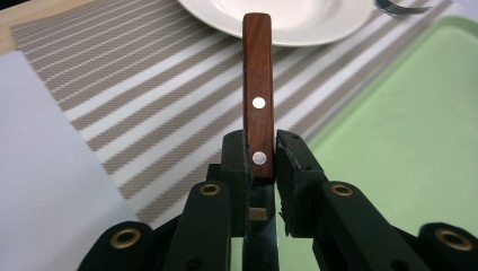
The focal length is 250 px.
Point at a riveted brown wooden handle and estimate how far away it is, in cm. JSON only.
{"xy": [256, 23], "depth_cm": 11.4}
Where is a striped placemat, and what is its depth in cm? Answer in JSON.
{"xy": [138, 68], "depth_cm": 21.7}
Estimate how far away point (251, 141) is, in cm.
9.7
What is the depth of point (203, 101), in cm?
20.8
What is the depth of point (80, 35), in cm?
22.9
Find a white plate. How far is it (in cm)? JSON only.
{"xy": [311, 22], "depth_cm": 25.4}
